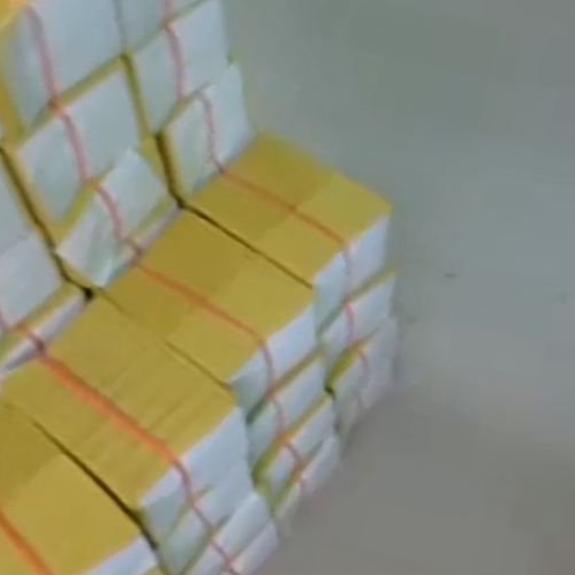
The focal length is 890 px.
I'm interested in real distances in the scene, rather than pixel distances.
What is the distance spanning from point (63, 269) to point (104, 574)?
0.337m

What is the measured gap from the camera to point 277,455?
1.158 m

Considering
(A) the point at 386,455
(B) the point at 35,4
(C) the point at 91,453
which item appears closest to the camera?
(B) the point at 35,4

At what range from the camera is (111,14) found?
2.955 ft

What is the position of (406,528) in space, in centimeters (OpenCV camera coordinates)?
(17.6, 35.7, 130.8)

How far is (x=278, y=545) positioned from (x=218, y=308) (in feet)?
1.401

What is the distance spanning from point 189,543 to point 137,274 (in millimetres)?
320

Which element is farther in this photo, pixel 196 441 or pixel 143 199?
pixel 143 199

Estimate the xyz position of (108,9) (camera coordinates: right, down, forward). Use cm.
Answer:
(-17.7, -27.5, 89.2)

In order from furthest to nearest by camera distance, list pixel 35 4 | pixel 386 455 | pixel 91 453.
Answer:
1. pixel 386 455
2. pixel 91 453
3. pixel 35 4

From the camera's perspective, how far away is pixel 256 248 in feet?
3.492

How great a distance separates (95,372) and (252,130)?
394mm

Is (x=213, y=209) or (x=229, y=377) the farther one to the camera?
(x=213, y=209)

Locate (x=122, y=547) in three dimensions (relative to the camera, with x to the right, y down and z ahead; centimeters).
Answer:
(-16.3, 25.8, 88.3)

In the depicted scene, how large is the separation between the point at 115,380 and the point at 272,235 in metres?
0.257

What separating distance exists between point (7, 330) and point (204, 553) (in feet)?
1.186

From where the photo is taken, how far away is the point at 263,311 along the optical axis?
3.331 feet

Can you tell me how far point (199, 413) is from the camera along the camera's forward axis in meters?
0.952

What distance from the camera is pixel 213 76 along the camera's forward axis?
108.6 cm

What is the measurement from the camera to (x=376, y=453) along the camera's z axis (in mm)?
1426

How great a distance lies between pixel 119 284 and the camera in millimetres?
1031

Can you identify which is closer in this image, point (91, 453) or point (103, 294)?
point (91, 453)

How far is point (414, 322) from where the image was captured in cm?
152.2
